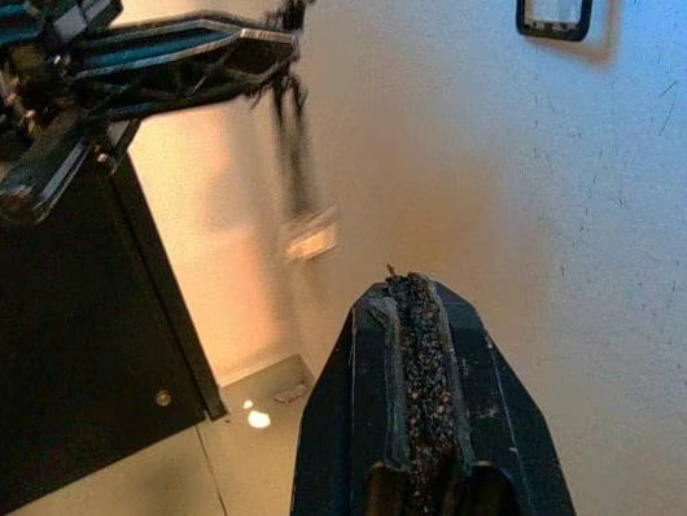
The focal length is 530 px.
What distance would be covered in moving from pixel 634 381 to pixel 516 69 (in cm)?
15.4

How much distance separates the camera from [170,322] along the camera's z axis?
93.6cm

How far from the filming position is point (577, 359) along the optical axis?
0.267 metres

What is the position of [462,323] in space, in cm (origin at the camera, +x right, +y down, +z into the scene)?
(2.0, 1.1, 8.7)

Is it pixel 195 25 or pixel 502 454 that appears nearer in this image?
pixel 502 454

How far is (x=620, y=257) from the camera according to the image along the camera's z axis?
0.728ft

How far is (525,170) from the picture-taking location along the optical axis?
25.8cm

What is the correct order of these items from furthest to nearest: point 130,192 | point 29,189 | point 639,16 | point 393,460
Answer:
point 130,192 → point 639,16 → point 29,189 → point 393,460

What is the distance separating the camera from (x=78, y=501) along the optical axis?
3.183 feet

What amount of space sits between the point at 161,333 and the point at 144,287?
96 mm

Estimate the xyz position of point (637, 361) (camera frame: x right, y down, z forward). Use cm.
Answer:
(13.0, 4.6, 23.1)

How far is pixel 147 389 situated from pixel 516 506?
1.007 metres

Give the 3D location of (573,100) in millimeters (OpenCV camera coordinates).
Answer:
(99, -68, 220)

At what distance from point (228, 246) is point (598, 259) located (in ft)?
2.439

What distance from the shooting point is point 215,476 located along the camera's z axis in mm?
973

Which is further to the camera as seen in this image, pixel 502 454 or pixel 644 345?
pixel 644 345

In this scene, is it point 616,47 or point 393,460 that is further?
point 616,47

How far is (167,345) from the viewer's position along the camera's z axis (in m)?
0.952

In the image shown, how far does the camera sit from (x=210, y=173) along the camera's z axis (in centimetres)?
84.4

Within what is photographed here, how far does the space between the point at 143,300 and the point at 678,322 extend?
847 millimetres

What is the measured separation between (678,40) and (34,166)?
0.210 metres

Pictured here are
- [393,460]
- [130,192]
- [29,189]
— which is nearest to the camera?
[393,460]

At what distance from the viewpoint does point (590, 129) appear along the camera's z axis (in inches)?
8.51
